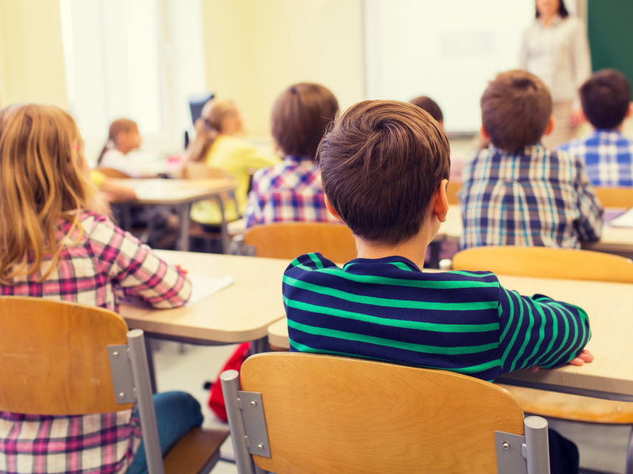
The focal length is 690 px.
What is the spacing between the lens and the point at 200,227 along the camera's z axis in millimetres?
4208

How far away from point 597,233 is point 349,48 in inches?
195

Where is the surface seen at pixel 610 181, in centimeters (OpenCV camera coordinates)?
(126, -24, 299)

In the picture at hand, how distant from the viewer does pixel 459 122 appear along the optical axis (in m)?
6.36

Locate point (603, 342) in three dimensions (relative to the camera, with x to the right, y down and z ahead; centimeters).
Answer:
(50, 18, 122)

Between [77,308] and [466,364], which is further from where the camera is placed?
[77,308]

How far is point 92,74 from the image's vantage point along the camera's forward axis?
5.62 meters

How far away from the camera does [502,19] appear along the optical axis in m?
5.96

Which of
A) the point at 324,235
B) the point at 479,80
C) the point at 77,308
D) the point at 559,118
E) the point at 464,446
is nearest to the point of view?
the point at 464,446

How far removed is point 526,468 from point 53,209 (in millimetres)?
1067

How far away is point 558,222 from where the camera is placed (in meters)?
2.03

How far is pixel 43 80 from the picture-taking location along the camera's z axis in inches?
186

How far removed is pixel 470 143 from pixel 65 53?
359 centimetres

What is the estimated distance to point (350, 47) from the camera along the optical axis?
6.64 m

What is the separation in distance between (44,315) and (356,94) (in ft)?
18.9

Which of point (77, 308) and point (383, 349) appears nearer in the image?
point (383, 349)

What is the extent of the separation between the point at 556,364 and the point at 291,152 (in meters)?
1.51

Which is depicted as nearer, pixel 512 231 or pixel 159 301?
pixel 159 301

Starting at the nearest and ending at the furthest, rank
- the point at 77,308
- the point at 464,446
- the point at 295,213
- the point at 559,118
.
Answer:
1. the point at 464,446
2. the point at 77,308
3. the point at 295,213
4. the point at 559,118

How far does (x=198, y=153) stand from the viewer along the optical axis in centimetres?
437

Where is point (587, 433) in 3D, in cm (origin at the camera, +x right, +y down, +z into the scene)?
(89, 65, 230)

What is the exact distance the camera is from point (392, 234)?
3.36 ft

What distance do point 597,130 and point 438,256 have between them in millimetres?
1114
